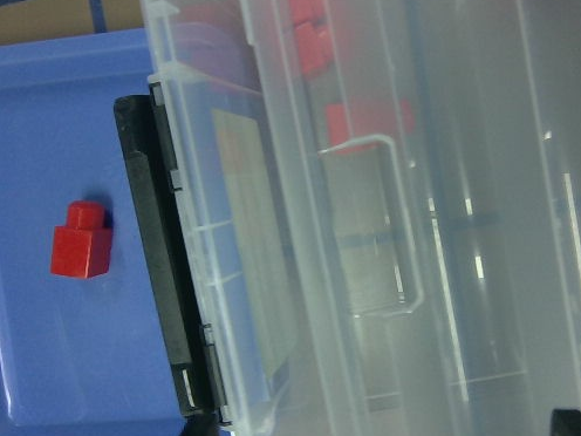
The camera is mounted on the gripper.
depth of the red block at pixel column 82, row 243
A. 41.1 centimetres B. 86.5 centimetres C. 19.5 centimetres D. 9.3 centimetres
A
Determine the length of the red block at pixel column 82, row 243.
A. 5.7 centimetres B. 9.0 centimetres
A
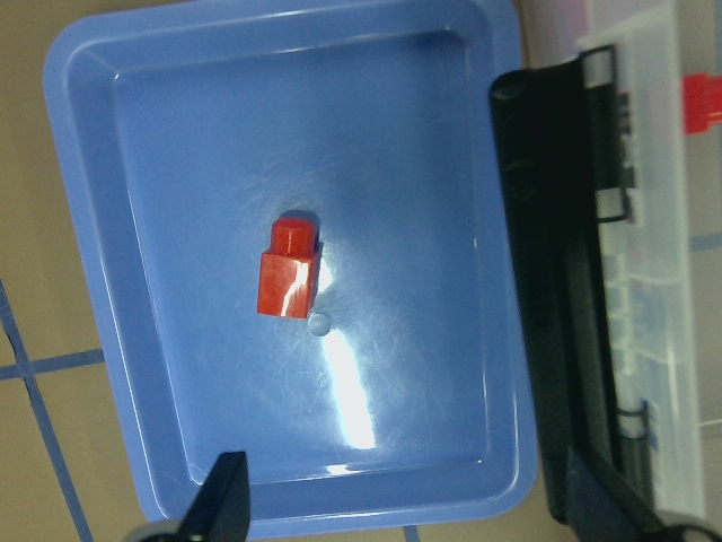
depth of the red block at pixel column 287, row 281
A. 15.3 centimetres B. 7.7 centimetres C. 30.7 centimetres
C
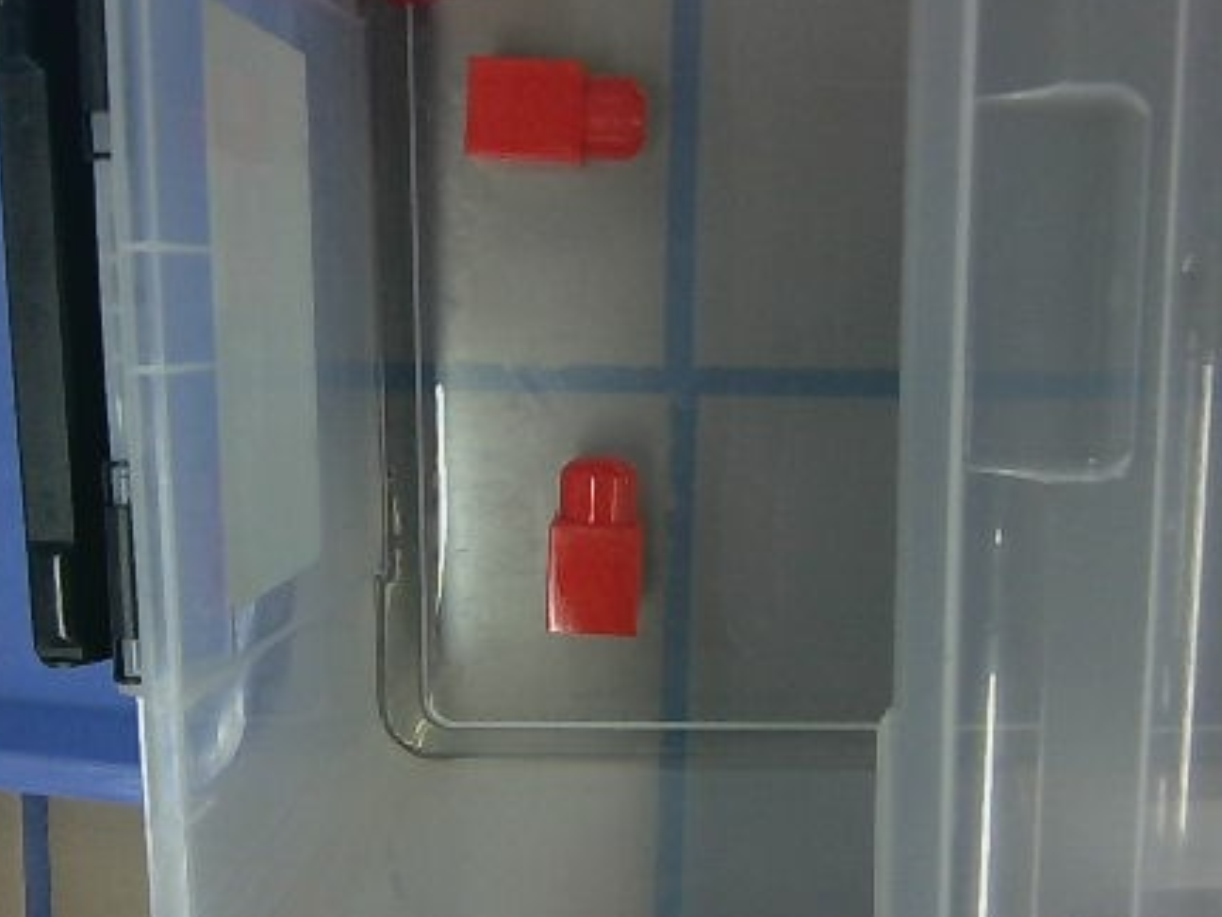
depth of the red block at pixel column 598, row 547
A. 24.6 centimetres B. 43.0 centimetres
B
